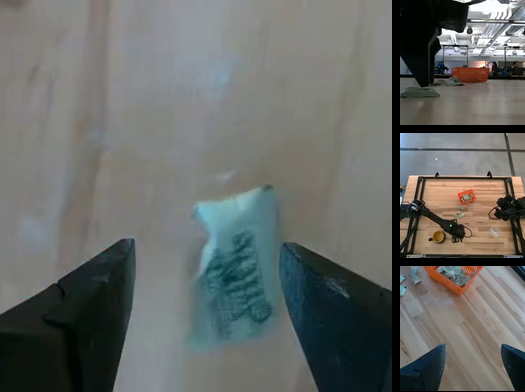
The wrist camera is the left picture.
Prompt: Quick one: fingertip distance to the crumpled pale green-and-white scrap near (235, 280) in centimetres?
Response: 1.8

